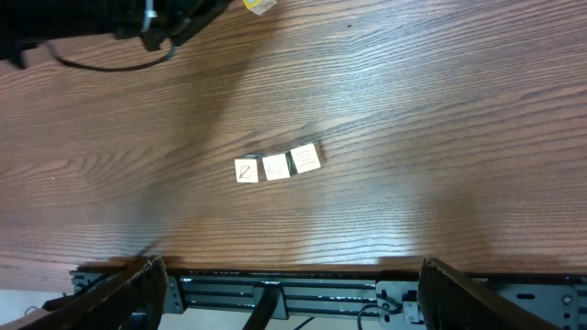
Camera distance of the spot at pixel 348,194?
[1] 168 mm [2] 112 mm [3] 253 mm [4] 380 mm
[4]
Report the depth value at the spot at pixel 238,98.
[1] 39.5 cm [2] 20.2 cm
[1]
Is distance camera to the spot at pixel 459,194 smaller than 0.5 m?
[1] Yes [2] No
[1]
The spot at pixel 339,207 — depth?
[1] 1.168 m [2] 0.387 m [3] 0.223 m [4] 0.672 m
[2]
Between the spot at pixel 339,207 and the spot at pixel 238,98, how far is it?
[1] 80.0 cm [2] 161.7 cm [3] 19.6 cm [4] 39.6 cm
[3]
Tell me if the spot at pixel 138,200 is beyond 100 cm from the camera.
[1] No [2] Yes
[1]
